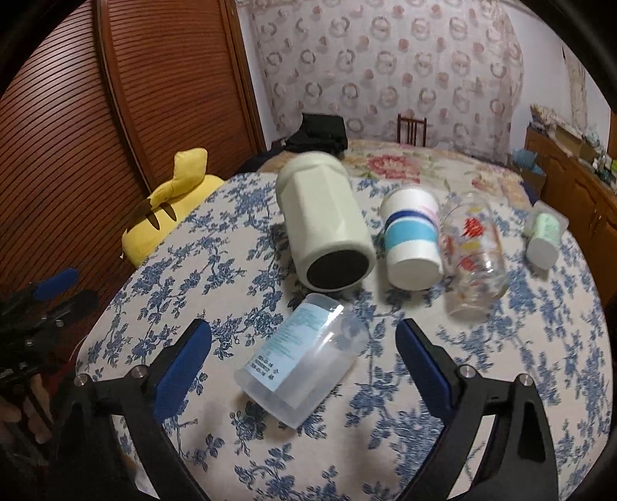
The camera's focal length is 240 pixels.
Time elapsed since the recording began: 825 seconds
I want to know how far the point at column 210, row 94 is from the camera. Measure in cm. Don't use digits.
ninety centimetres
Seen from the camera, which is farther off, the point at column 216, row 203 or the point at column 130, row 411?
the point at column 216, row 203
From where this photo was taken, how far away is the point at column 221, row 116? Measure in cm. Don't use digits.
one hundred two centimetres
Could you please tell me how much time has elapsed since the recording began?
825 seconds
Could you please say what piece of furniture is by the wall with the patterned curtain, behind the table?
A wooden chair
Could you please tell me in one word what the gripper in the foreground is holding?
Nothing
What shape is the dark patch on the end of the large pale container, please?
Round or oval
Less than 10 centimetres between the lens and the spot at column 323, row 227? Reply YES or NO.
NO
